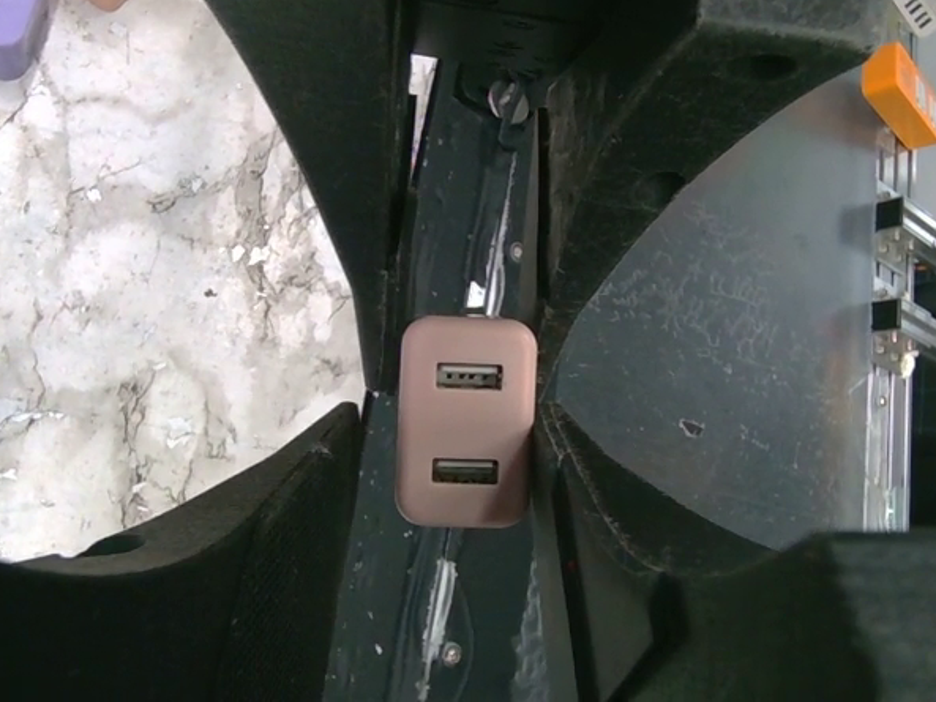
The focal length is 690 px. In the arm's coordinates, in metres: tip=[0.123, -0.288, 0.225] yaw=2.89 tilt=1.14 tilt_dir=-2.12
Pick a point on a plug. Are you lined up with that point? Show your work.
Plug: pixel (468, 355)
Spot straight below the gripper: (443, 417)
Error right in the image ~ -0.008 m, after correcting for the viewing angle (in raw pixels, the point is right of the landing spot)
Error up in the image ~ 0.010 m
Image right, in the arm's axes = (cos(yaw), sin(yaw)) = (cos(2.89), sin(2.89)) = (-0.969, 0.249)
Image up, in the arm's axes = (-sin(yaw), cos(yaw)) = (-0.249, -0.969)
Move = error right * image right + error up * image up = -0.008 * (-0.969, 0.249) + 0.010 * (-0.249, -0.969) = (0.005, -0.012) m
Goal = tip + move = (0.123, -0.288) + (0.005, -0.012) = (0.128, -0.300) m
Length of the move = sqrt(0.005**2 + (-0.012)**2) = 0.013 m
Lined up (within 0.02 m)? 0.013 < 0.02, so yes
